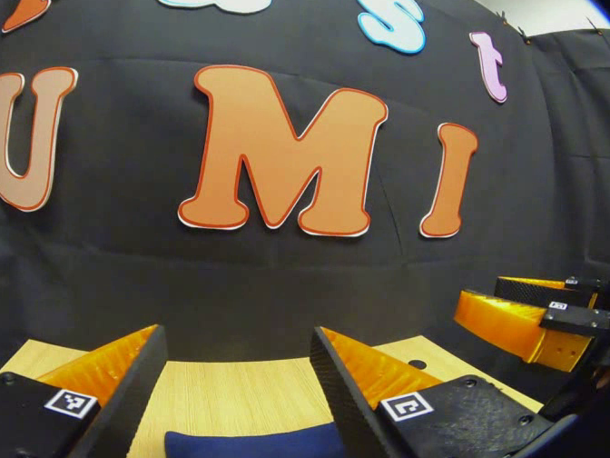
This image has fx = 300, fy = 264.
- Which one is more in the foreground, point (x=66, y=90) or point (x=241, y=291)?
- Point (x=66, y=90).
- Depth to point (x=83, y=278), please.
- Approximately 45.2 centimetres.
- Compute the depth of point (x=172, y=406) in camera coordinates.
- Approximately 45.2 centimetres.
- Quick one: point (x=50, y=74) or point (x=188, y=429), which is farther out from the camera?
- Point (x=188, y=429).
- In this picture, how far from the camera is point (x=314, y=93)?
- Approximately 49.2 centimetres.
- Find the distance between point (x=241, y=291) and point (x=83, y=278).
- Approximately 33.1 centimetres.
